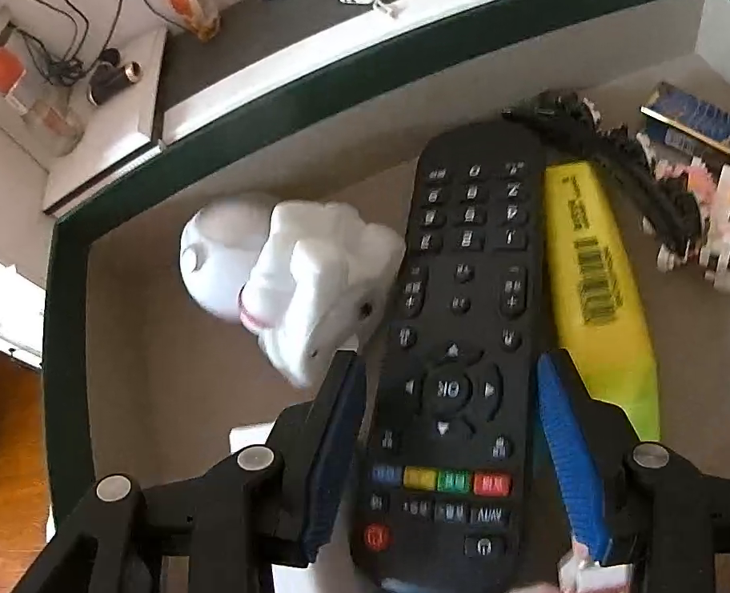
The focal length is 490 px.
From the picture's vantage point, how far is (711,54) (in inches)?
5.86

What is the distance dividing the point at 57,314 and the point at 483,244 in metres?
0.146

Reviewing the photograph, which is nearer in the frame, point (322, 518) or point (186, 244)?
point (322, 518)

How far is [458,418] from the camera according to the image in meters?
0.118

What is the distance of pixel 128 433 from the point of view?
15.6 centimetres

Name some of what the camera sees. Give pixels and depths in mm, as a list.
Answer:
- green-rimmed tray [65, 351]: 148 mm
- long black remote control [465, 343]: 126 mm
- white plush toy [297, 270]: 120 mm
- yellow highlighter marker [597, 286]: 126 mm

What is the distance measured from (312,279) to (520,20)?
4.28 inches

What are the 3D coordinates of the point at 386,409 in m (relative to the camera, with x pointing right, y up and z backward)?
(0.005, -0.029, -0.126)

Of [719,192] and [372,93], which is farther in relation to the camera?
[372,93]

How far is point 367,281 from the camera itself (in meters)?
0.131

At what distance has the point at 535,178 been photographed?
0.474 feet

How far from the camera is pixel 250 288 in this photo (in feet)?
0.418

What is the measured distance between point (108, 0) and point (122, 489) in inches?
43.21

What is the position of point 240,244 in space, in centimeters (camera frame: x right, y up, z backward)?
(-3.5, 1.4, -13.5)

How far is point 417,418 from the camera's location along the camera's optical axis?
0.122m

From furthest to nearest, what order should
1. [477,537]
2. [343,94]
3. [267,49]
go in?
[267,49] > [343,94] > [477,537]

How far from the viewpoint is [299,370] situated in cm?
12.9

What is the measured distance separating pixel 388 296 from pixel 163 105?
2.805 ft
